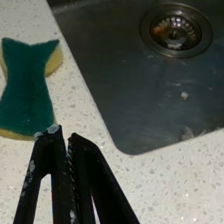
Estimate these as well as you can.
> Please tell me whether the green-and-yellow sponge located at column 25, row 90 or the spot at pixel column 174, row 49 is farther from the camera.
the spot at pixel column 174, row 49
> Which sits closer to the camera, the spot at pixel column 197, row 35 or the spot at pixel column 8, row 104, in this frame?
the spot at pixel column 8, row 104
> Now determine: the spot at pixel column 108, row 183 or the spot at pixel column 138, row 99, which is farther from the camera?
the spot at pixel column 138, row 99
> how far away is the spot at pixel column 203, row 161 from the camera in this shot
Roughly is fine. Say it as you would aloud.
thirty-four centimetres
